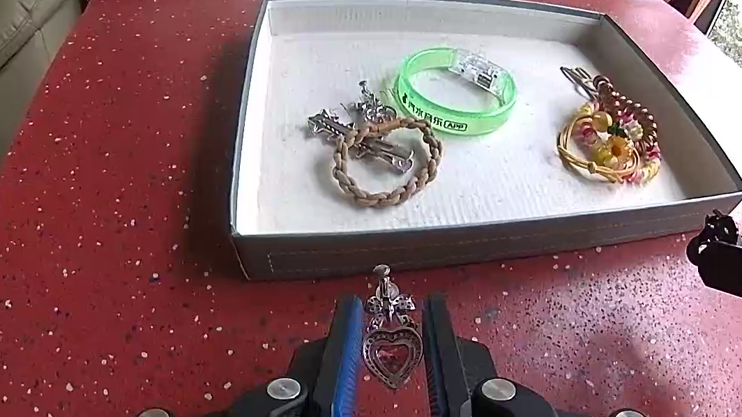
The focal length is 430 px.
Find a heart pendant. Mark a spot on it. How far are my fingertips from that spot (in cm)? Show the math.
Where the fingertips would meet: pixel (392, 308), depth ~ 13.1 cm
Heart pendant: pixel (390, 353), depth ~ 12.3 cm
Ahead = object depth - fingertip depth = 12.3 - 13.1 = -0.8 cm
Right of the fingertips ~ -0.1 cm
Down from the fingertips ~ 1.2 cm
Straight-line distance = sqrt(ahead**2 + right**2 + down**2) = sqrt((-0.8)**2 + (-0.1)**2 + 1.2**2) = 1.4 cm
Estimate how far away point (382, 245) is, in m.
0.17
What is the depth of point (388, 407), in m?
0.15
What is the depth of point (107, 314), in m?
0.16
